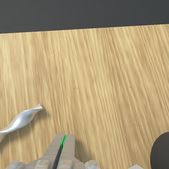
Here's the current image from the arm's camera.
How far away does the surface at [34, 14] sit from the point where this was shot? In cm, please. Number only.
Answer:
87.9
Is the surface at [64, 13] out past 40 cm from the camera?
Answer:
yes
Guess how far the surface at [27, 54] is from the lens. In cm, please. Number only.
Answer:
13.1
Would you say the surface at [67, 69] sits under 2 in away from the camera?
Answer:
no
